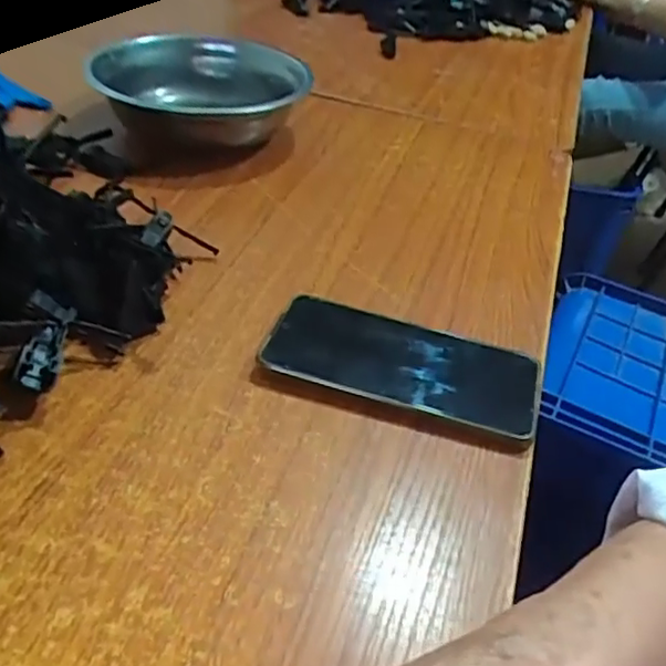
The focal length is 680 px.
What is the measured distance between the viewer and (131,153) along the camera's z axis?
2.170ft

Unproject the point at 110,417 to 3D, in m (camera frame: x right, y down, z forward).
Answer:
(-0.121, 0.046, 0.368)

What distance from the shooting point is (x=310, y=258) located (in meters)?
0.511

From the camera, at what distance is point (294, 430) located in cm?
37.8

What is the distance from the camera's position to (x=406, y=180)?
0.634 m

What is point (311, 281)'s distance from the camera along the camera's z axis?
49.0 cm

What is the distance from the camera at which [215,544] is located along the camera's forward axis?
0.316 metres

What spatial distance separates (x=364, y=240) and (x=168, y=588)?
0.307 metres

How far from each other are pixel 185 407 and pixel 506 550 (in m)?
0.186

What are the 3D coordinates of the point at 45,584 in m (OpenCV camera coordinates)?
(-0.124, 0.108, 0.293)

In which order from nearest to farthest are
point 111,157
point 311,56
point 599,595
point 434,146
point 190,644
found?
point 599,595, point 190,644, point 111,157, point 434,146, point 311,56

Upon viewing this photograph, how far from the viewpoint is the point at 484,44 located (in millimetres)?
984

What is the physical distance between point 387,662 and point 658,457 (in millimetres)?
462

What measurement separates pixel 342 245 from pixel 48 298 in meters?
0.218

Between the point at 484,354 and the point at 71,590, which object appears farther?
the point at 484,354

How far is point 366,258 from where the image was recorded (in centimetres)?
51.1

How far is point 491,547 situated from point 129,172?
42.2 centimetres

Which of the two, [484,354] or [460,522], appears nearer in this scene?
[460,522]

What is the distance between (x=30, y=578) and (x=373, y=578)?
0.151 m

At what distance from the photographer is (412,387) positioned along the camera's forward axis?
0.397 meters

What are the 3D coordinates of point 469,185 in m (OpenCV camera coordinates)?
(0.123, -0.133, 0.614)

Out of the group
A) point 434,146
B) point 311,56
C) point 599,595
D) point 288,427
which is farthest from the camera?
point 311,56

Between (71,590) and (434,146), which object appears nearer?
(71,590)
